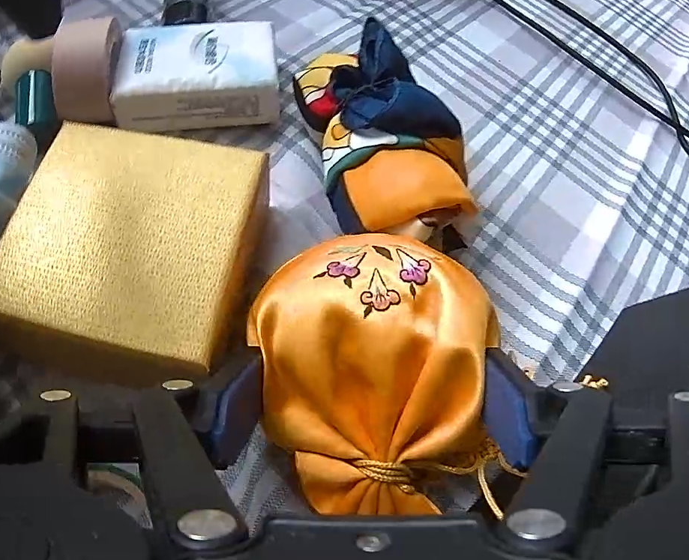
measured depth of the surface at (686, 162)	27 centimeters
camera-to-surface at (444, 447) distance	12 centimeters
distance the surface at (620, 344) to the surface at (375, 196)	10 centimeters
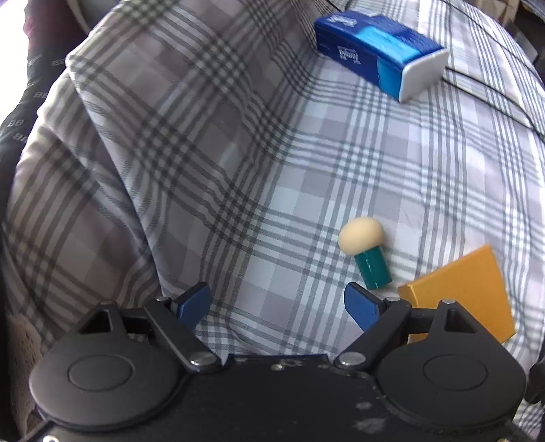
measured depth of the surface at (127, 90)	13 centimeters
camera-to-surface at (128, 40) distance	12 centimeters
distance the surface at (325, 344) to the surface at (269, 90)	24 centimeters
